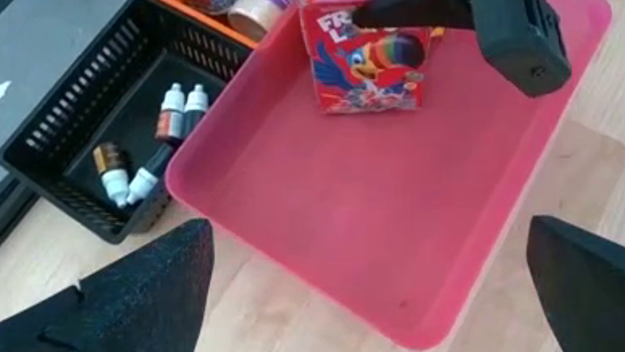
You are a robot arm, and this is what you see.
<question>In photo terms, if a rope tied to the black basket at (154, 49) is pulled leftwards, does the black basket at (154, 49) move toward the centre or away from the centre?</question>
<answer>away from the centre</answer>
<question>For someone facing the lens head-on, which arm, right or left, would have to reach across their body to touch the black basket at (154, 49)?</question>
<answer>left</answer>
